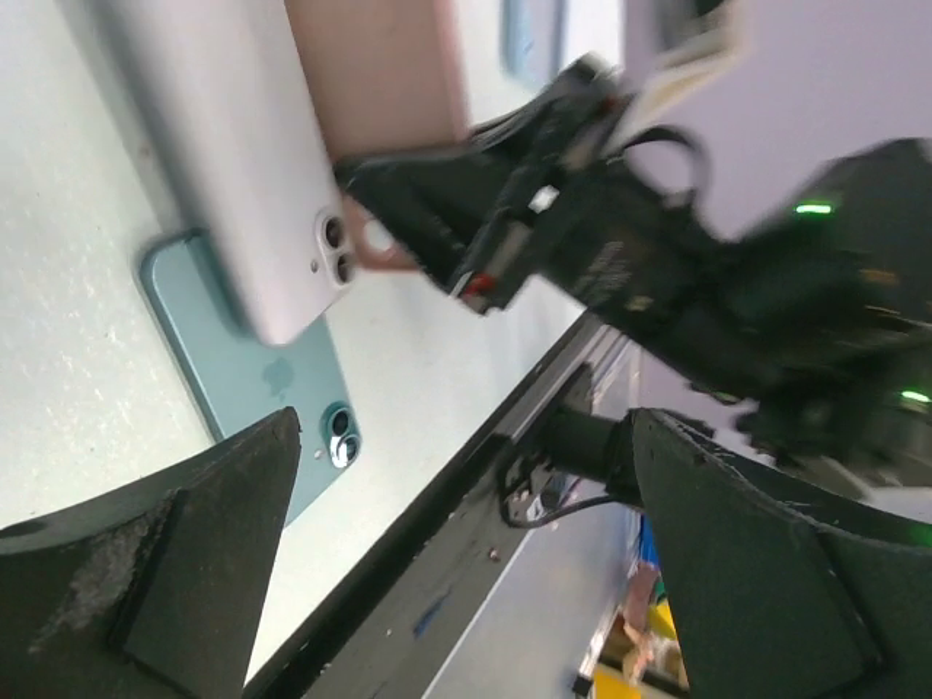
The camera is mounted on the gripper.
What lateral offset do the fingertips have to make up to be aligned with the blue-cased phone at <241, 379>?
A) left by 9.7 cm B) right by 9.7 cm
A)
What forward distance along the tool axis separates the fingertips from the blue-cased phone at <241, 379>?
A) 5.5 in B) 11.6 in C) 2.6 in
C)
